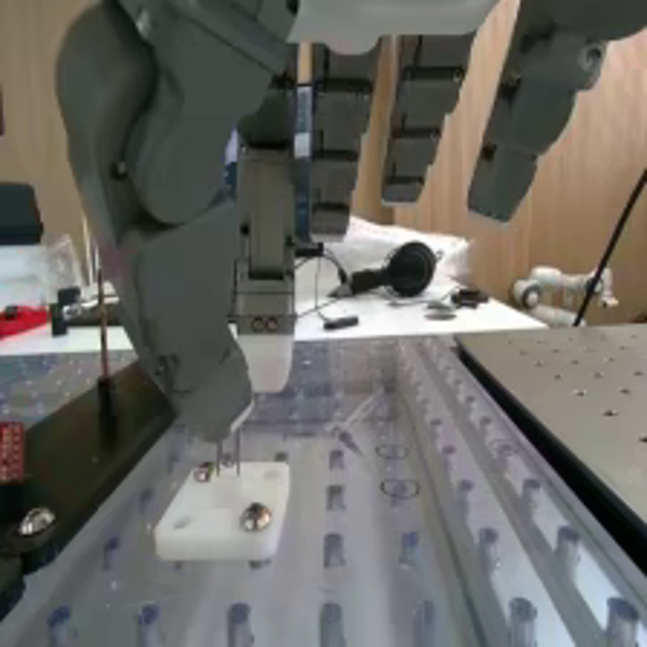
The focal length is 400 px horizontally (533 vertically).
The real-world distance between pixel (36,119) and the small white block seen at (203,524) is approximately 128.0 in.
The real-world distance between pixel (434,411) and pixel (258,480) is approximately 4.2 in.
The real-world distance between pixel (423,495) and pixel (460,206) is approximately 99.7 in.
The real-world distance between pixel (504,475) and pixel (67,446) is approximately 7.6 in.
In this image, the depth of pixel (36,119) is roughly 101.2 in.
